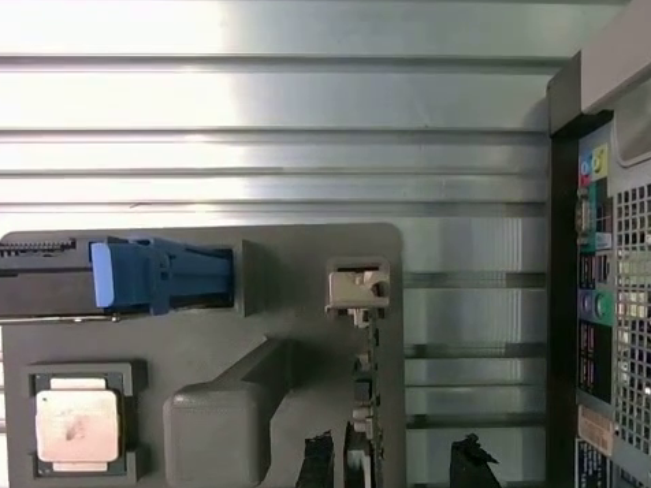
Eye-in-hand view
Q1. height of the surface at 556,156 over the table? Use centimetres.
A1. Its height is 1.7 cm.

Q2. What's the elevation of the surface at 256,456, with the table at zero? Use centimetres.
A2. Its height is 14.7 cm.

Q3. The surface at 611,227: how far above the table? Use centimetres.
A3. It's 5.3 cm up.

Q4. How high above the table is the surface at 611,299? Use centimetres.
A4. Its height is 5.3 cm.

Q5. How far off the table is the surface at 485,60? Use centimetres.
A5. It's 0.0 cm up.

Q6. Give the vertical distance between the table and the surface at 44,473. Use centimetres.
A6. It's 2.1 cm up.

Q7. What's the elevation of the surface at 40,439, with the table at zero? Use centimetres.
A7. Its height is 2.5 cm.

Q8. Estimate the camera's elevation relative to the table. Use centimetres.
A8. It's 30.0 cm up.

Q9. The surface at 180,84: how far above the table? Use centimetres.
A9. Its height is 0.0 cm.

